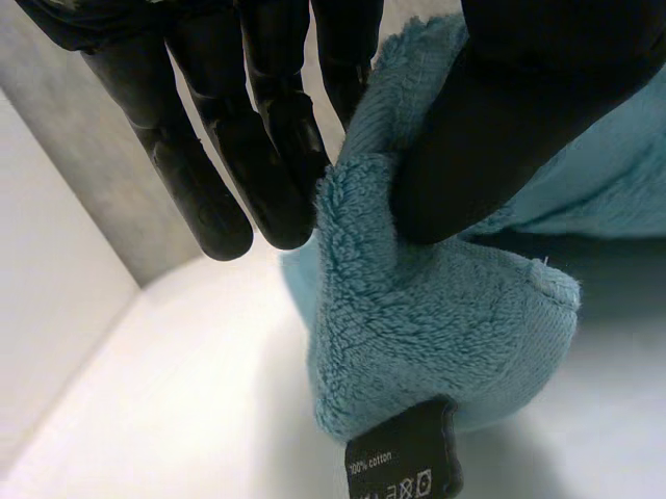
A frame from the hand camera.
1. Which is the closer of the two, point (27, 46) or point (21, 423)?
point (21, 423)
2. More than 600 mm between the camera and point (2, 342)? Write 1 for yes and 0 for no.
0
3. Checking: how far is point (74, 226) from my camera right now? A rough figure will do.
560 mm
